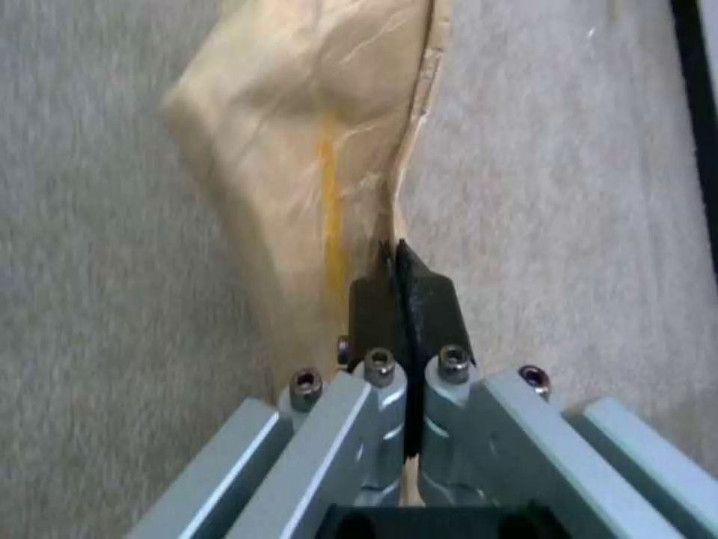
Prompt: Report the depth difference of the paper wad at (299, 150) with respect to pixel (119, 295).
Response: -0.024 m

